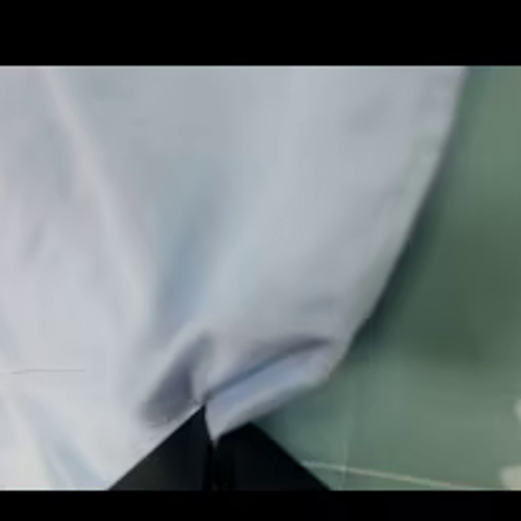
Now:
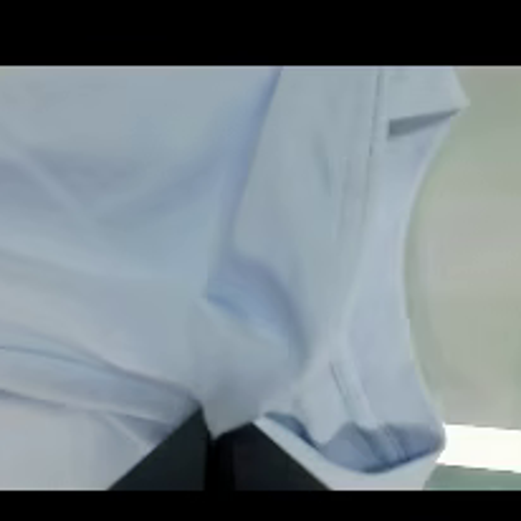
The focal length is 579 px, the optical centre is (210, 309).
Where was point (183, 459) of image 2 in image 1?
on the gripper
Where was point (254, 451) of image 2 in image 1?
on the gripper
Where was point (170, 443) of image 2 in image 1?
on the gripper
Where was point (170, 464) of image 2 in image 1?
on the gripper
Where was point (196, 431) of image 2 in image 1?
on the gripper
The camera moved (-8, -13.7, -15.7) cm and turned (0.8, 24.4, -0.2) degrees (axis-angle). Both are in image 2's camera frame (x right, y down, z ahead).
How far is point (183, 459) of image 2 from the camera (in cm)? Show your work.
In image 1: it moves with the camera, so can't triangulate
Depth: about 14.9 cm
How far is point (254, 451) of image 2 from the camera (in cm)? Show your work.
In image 1: it moves with the camera, so can't triangulate
Depth: about 15.4 cm
